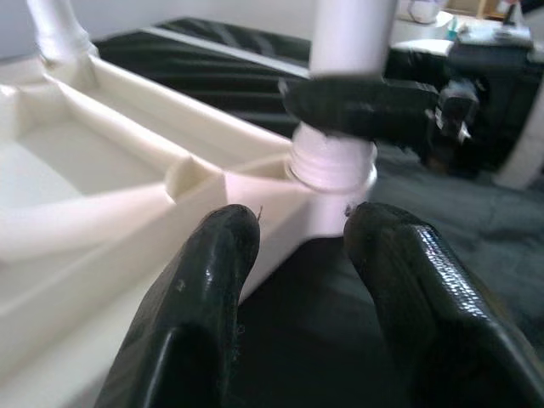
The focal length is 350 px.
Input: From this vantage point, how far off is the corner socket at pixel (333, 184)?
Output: Approx. 0.179m.
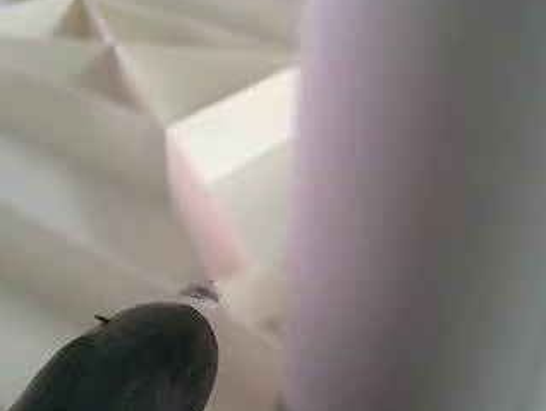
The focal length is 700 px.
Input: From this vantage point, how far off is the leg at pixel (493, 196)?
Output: Approx. 0.054m.
